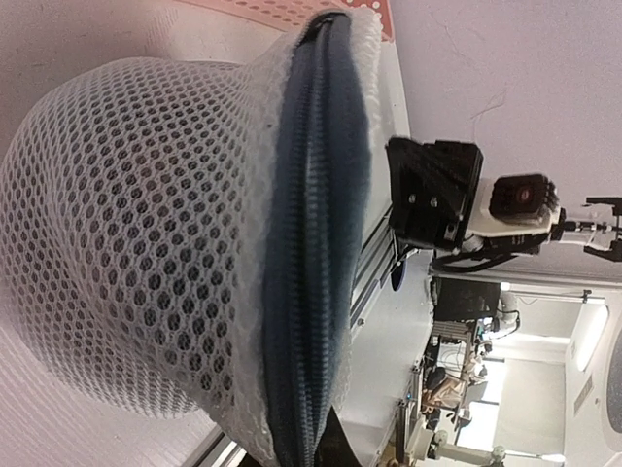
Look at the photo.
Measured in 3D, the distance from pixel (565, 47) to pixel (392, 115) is 42.2 cm.
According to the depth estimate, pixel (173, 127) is 10.1 cm from the camera.
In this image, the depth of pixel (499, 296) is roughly 187.9 cm.
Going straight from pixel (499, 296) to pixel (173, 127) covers 226.5 cm.
